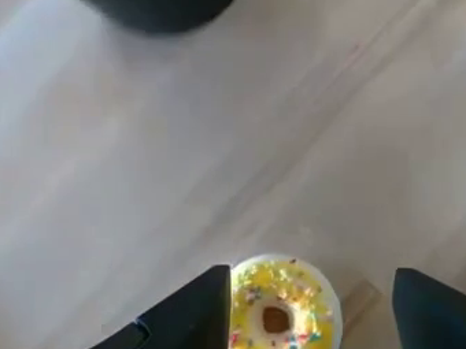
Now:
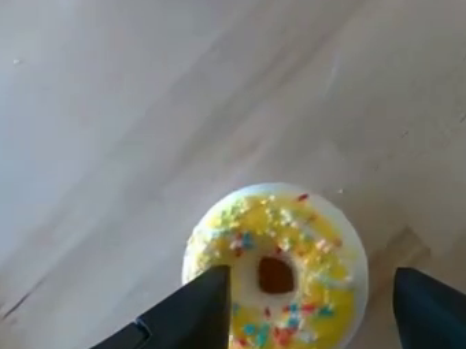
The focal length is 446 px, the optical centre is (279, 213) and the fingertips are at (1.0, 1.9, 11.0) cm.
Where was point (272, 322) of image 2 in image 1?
out of view
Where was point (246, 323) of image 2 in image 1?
out of view
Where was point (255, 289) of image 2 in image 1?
[262, 329]
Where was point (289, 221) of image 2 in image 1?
[286, 277]
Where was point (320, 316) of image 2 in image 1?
[311, 341]
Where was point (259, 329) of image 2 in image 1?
out of view
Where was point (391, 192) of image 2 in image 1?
[350, 256]
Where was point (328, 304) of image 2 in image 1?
[316, 332]
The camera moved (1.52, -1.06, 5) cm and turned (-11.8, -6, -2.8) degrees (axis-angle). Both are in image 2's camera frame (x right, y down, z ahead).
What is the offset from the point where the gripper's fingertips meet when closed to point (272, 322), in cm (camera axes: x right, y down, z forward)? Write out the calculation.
In image 1: out of view, so can't triangulate
Depth ≈ 10.4 cm
Right of the camera = (x − centre x) × depth ÷ focal length = (272 − 279) × 10.4 ÷ 446 = -0.2 cm
Down from the camera = (y − centre y) × depth ÷ focal length = (322 − 213) × 10.4 ÷ 446 = 2.5 cm
From the fingertips = (right, down, depth) − fingertips = (-0.2, 2.5, 10.4) − (1.0, 1.9, 11.0) = (-1.2, 0.6, -0.6) cm
Between the fingers? yes
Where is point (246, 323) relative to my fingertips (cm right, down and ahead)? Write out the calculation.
In image 1: out of view, so can't triangulate
Depth ≈ 10.5 cm
Right of the camera = (x − centre x) × depth ÷ focal length = (246 − 279) × 10.5 ÷ 446 = -0.8 cm
Down from the camera = (y − centre y) × depth ÷ focal length = (323 − 213) × 10.5 ÷ 446 = 2.6 cm
From the fingertips = (right, down, depth) − fingertips = (-0.8, 2.6, 10.5) − (1.0, 1.9, 11.0) = (-1.8, 0.7, -0.5) cm
Between the fingers? yes
